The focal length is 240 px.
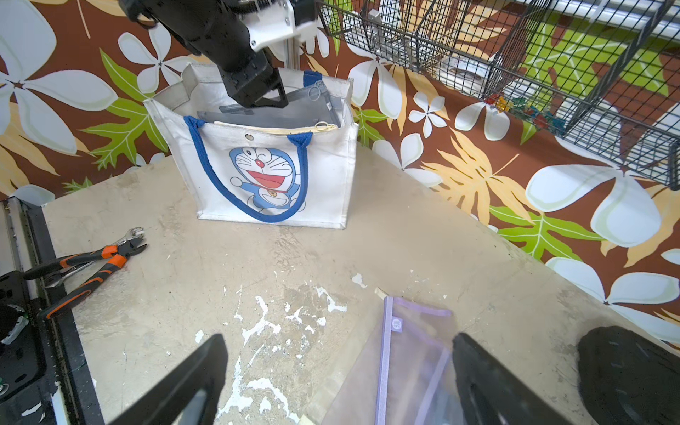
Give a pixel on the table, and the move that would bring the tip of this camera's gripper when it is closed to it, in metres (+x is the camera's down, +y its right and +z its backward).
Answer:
(367, 239), offset (0.006, 0.062, -0.419)

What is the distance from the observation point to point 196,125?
330 mm

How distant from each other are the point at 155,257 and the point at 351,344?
1.272 ft

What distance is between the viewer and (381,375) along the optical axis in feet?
1.145

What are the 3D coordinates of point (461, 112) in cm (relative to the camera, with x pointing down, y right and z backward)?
(-19.9, 26.4, -51.2)

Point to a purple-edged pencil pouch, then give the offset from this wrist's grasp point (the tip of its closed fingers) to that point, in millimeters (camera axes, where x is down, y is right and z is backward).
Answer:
(411, 360), offset (168, 115, -281)

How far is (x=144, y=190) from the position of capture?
54.5 centimetres

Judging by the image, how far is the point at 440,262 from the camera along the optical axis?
1.622 feet

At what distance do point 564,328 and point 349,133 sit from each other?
0.502 meters

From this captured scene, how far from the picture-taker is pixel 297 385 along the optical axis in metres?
0.345

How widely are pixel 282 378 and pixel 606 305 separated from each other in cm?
62.4

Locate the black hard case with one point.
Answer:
(625, 376)

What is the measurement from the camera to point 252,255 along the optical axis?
0.468 metres

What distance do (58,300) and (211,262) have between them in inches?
8.38

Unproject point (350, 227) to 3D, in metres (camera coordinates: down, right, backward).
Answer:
(0.033, 0.027, -0.530)

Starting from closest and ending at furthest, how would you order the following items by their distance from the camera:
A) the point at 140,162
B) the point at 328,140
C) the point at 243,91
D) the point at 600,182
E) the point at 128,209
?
the point at 243,91 → the point at 328,140 → the point at 600,182 → the point at 128,209 → the point at 140,162

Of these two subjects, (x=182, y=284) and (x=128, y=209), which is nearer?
(x=182, y=284)

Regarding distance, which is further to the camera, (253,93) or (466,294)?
(466,294)

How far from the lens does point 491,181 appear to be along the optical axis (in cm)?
53.4

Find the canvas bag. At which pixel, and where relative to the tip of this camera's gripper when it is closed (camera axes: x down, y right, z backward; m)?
(323, 176), offset (-0.110, -0.028, -0.330)

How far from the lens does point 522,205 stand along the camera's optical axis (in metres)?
0.511
